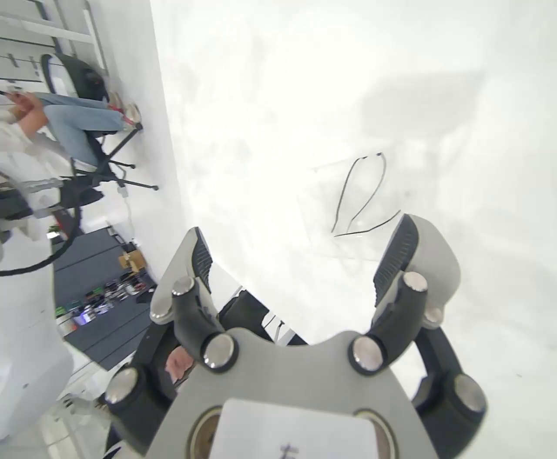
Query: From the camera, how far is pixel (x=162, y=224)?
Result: Its depth is about 101.8 in.
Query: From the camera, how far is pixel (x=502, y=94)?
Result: Its depth is about 4.6 in.
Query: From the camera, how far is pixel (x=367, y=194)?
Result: Its depth is about 7.4 in.
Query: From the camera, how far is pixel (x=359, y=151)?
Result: Its depth is about 7.0 in.
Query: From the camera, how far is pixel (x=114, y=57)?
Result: Its depth is about 64.2 in.
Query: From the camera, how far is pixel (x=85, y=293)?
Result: Its depth is about 134.3 in.
